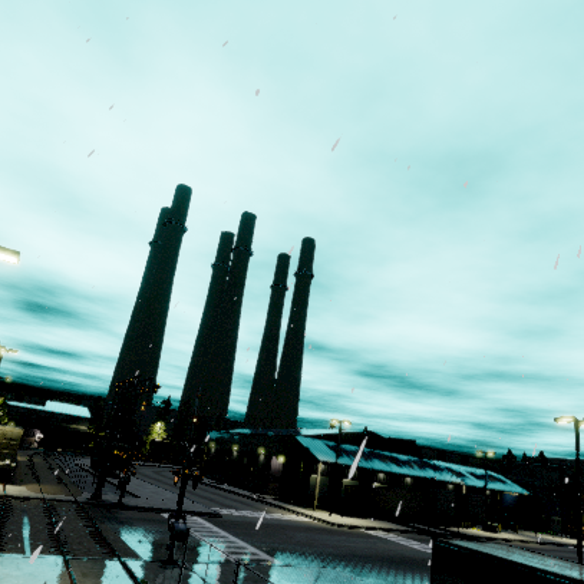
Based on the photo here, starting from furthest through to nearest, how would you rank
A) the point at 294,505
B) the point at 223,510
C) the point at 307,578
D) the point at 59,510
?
the point at 294,505 → the point at 223,510 → the point at 59,510 → the point at 307,578

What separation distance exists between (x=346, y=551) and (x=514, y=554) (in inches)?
845

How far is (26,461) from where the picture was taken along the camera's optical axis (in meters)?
54.8

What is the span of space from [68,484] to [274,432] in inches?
1226

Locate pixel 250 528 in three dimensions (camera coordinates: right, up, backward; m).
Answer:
(-3.06, -17.43, -32.02)

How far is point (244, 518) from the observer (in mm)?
36628

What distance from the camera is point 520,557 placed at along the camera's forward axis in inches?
399

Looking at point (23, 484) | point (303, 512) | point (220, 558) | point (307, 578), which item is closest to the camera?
point (307, 578)

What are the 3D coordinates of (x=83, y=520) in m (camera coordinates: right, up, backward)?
(-12.11, -13.38, -25.38)

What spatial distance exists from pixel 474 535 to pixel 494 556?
1848 inches

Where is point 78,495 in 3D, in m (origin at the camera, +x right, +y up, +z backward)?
(-16.15, -15.53, -33.08)

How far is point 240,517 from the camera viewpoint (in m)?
37.1

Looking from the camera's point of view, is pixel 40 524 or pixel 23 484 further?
pixel 23 484

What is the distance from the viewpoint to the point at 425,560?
1190 inches

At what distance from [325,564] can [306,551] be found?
10.1 ft

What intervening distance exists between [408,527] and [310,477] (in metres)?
13.2

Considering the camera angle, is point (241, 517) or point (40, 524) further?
point (241, 517)

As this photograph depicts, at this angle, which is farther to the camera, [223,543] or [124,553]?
[223,543]

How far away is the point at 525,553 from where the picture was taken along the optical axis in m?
11.1

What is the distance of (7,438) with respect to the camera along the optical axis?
34.8 m

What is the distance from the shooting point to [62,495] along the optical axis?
32.0 metres

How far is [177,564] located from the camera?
18.1 meters

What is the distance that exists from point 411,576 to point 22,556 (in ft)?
64.5
